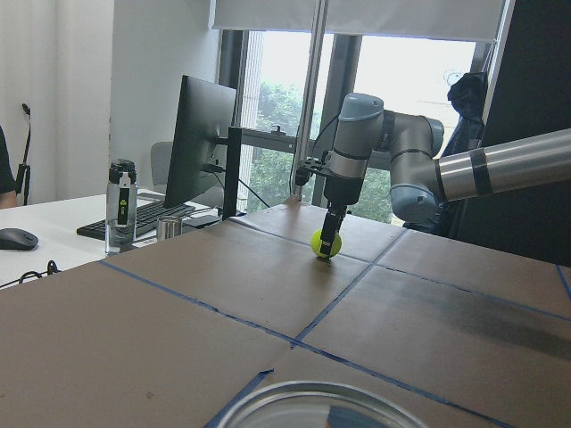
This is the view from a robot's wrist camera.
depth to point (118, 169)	0.949m.
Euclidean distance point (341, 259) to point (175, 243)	0.365m.
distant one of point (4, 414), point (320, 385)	Point (320, 385).
